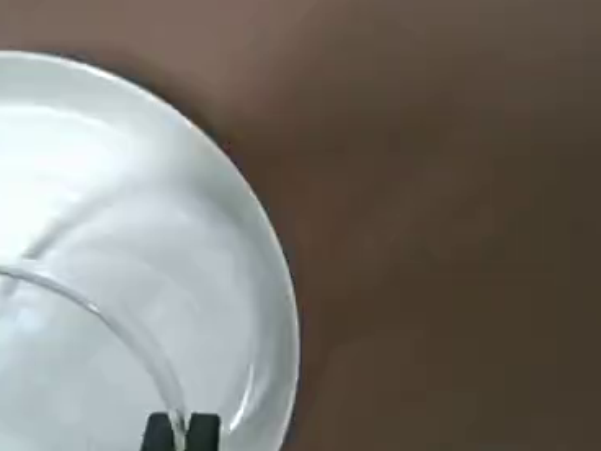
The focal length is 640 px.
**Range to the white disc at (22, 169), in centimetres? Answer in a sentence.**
The white disc at (22, 169) appears at a camera distance of 19.8 centimetres.

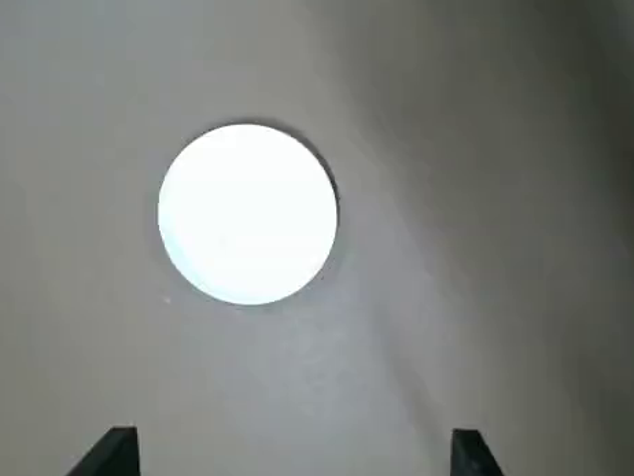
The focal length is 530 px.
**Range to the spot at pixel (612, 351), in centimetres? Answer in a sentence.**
The spot at pixel (612, 351) appears at a camera distance of 56.2 centimetres.

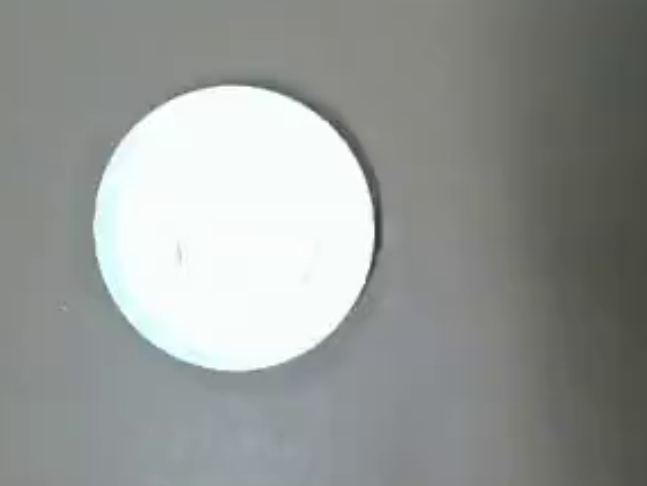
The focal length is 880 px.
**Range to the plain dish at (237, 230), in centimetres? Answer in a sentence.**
The plain dish at (237, 230) appears at a camera distance of 59.8 centimetres.

